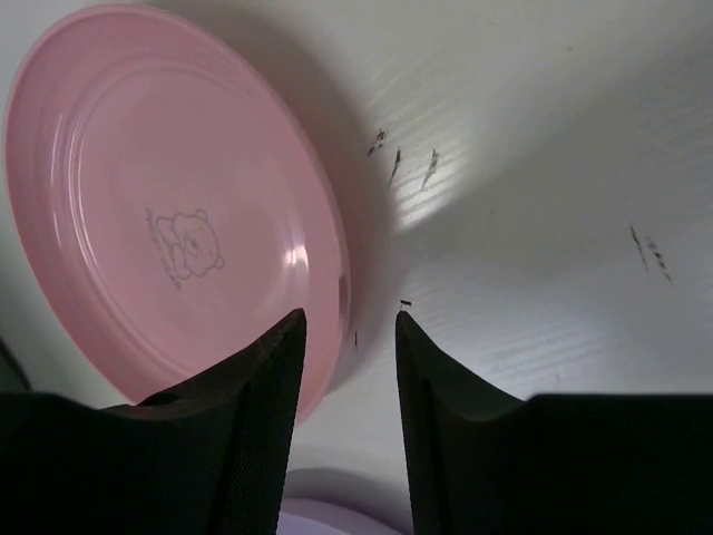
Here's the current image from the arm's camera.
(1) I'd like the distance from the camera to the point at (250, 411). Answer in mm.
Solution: Around 80 mm
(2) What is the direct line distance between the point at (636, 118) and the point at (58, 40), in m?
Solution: Around 0.233 m
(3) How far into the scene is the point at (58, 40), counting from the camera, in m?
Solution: Around 0.192 m
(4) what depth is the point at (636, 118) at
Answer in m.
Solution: Around 0.127 m
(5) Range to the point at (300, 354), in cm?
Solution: Around 13.6 cm
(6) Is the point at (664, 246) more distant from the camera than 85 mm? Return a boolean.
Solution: True
